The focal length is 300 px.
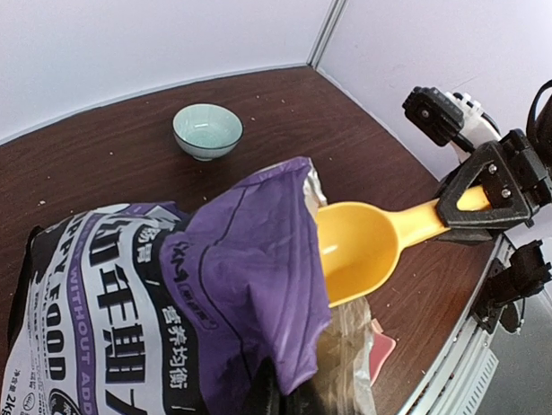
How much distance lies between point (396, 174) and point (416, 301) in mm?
291

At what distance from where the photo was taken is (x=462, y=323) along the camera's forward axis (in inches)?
17.11

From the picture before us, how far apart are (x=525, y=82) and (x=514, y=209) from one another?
54.5cm

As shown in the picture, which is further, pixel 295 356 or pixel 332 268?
pixel 332 268

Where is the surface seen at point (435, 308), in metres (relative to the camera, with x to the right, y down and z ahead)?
(0.268, 0.169, 0.439)

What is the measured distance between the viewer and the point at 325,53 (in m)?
0.83

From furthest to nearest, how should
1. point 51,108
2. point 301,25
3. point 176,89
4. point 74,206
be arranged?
1. point 301,25
2. point 176,89
3. point 51,108
4. point 74,206

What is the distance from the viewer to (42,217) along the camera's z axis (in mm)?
339

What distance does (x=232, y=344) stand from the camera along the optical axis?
9.9 cm

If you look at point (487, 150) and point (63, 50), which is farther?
point (63, 50)

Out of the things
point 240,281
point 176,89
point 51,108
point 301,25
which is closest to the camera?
point 240,281

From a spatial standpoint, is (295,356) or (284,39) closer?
(295,356)

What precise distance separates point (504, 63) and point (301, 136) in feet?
1.64

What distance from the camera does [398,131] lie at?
0.77 m

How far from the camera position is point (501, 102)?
524mm

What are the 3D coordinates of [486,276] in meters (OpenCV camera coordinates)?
(0.449, 0.144, 0.524)

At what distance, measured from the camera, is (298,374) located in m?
0.07

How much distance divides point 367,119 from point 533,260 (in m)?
0.51

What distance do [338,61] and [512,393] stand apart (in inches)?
36.73

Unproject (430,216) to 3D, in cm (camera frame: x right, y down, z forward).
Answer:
(10.1, 0.5, 17.9)

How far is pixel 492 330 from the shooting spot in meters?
0.44

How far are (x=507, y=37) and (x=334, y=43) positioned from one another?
49.0 cm

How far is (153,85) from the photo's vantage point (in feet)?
1.90
